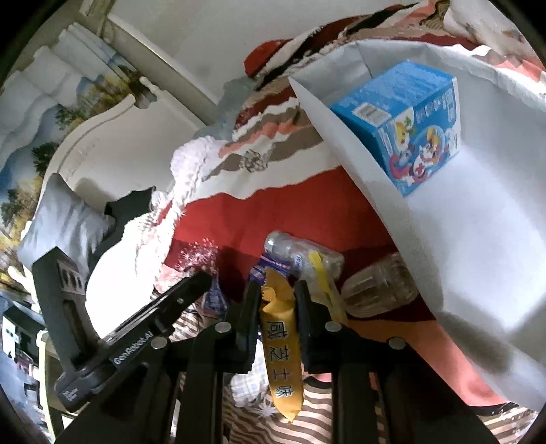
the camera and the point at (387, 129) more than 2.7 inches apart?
yes
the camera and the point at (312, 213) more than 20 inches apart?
no
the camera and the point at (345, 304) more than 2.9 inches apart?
yes
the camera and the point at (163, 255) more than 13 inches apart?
yes
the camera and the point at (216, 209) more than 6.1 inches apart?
yes
